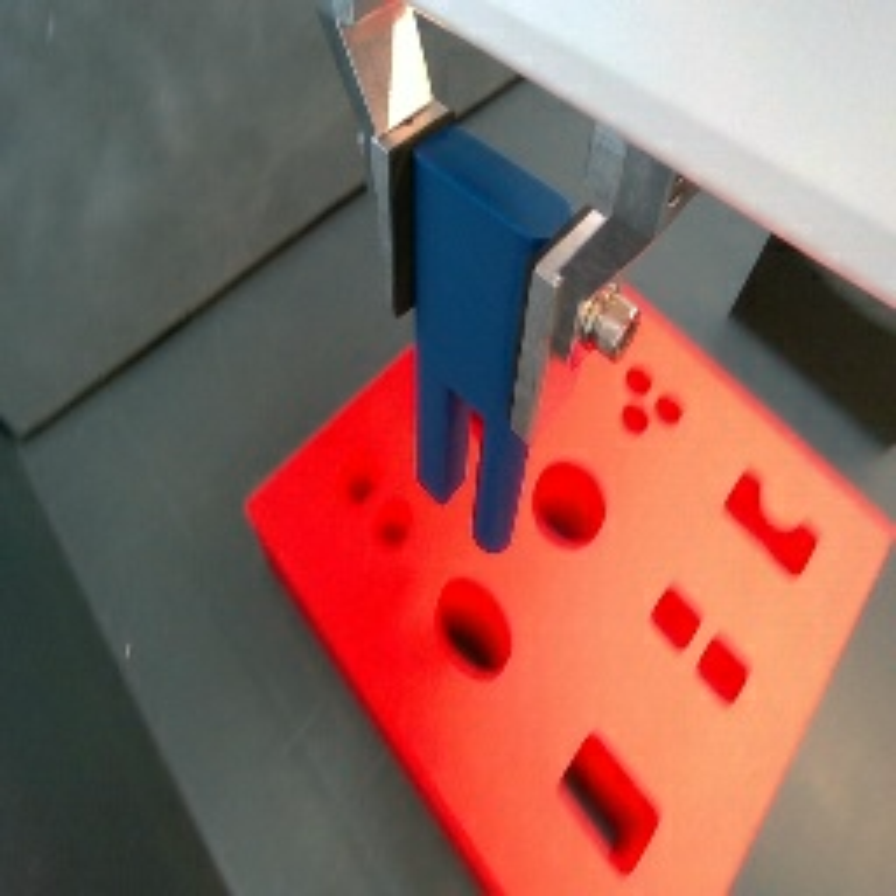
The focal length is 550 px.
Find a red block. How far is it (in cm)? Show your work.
Location: (617, 698)
Edge pixels: (407, 767), (778, 427)
Apparent span = √((778 - 407)² + (767 - 427)²) = 503 px
True span ≈ 23.5 cm
Distance = focal length × true span / apparent span = 550 × 23.5 / 503 = 25.7 cm
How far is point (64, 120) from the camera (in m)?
0.324
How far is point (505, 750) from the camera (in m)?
0.225
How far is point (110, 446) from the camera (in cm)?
33.4
